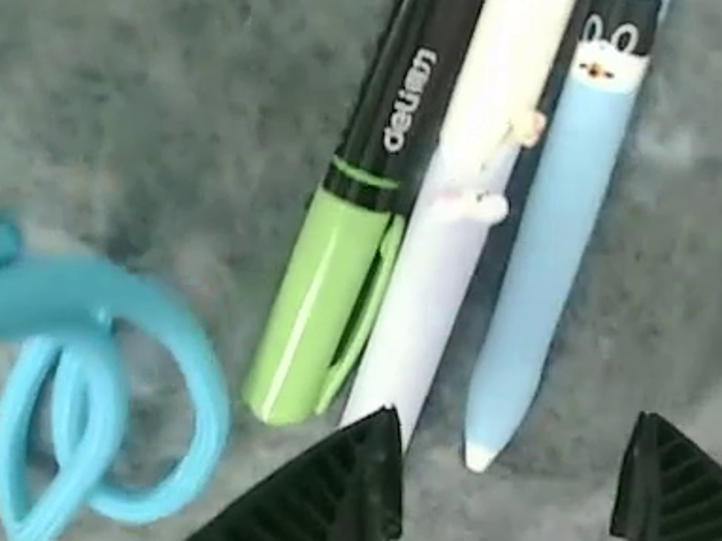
Query: How far apart, point to point, are the lime-green cap at (313, 296) and the spot at (607, 44)? [centimetres]
Result: 5.9 cm.
Query: Estimate the camera's range to the spot at (443, 304). [centimetres]
Result: 13.4 cm.
Query: need distance the spot at (434, 212) to the spot at (215, 394)
[centimetres]
Result: 4.7 cm.
Query: Depth reading at the spot at (607, 44)? [centimetres]
Result: 12.3 cm.
Query: distance from the spot at (268, 398) to the spot at (400, 97)? [centimetres]
Result: 5.3 cm.
